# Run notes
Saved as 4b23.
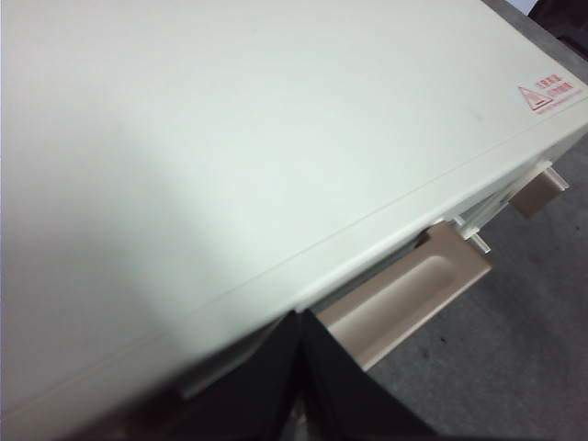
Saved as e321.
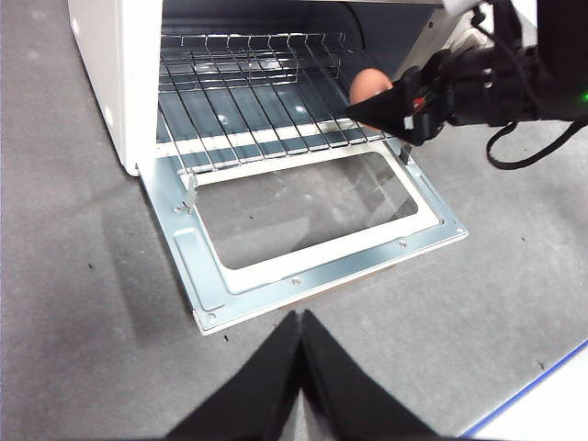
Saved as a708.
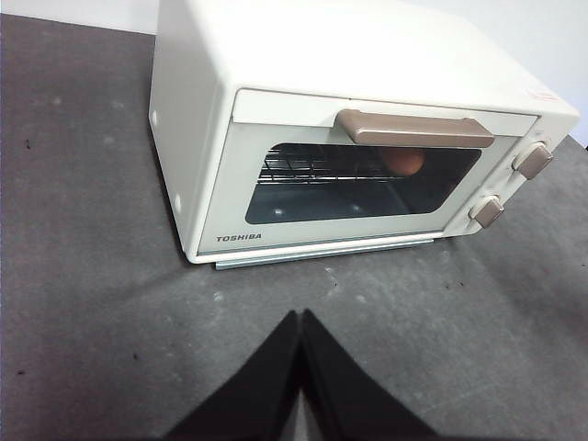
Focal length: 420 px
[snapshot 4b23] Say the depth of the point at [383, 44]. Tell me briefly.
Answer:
The point at [383, 44] sits 7.7 in from the camera.
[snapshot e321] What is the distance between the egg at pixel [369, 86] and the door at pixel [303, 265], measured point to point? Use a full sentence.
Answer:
The segment joining the egg at pixel [369, 86] and the door at pixel [303, 265] has a length of 7.9 in.
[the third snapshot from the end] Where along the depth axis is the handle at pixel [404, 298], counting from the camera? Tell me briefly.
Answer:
The handle at pixel [404, 298] sits 5.9 in from the camera.
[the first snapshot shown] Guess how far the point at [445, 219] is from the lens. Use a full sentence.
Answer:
From the lens, the point at [445, 219] is about 6.6 in away.
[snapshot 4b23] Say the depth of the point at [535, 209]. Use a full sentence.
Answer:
From the lens, the point at [535, 209] is about 10.6 in away.
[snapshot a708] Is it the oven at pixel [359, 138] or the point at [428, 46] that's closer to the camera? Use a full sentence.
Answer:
Looking at the oven at pixel [359, 138] and the point at [428, 46], what sits nearer the lens is the oven at pixel [359, 138].
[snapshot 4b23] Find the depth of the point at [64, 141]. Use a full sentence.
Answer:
The point at [64, 141] lies at roughly 5.2 in from the camera.
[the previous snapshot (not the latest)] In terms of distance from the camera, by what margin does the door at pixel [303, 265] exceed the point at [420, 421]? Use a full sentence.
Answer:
How much farther the door at pixel [303, 265] is than the point at [420, 421] from the camera: 11.2 in.
